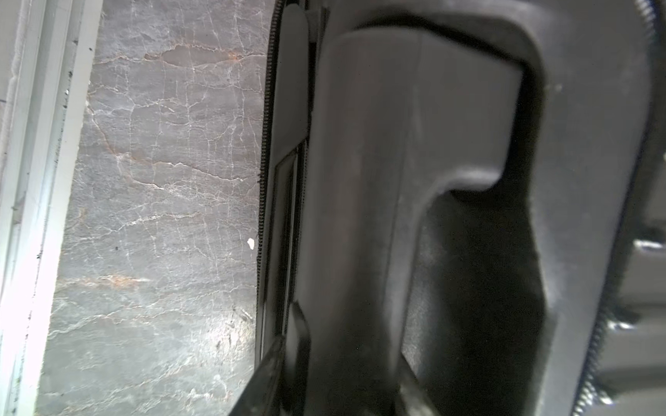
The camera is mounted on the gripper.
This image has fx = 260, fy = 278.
Question: Tell me the distance from the viewpoint to the spot at pixel column 220, row 249. Answer in cm.
Answer: 24.1 cm.

Question: Estimate the camera's range to the spot at pixel column 589, row 65. Answer in cm.
Answer: 6.3 cm.

Question: Find out if the spot at pixel column 135, row 105 is farther than 10 cm from the camera
Answer: Yes.

Question: Looking at this photo, what's the depth of the spot at pixel column 150, row 257? Answer in cm.
Answer: 22.9 cm.

Question: How far is the spot at pixel column 91, row 194 from where the picture was taken? Answer in cm.
Answer: 21.4 cm.

Question: Guess how far the spot at pixel column 601, row 161 is from the lens. Answer in cm.
Answer: 6.7 cm.

Question: Not the pixel distance, the real one: how far is the spot at pixel column 601, row 161 from the spot at pixel column 589, row 65? Answer in cm.
Answer: 2.3 cm.

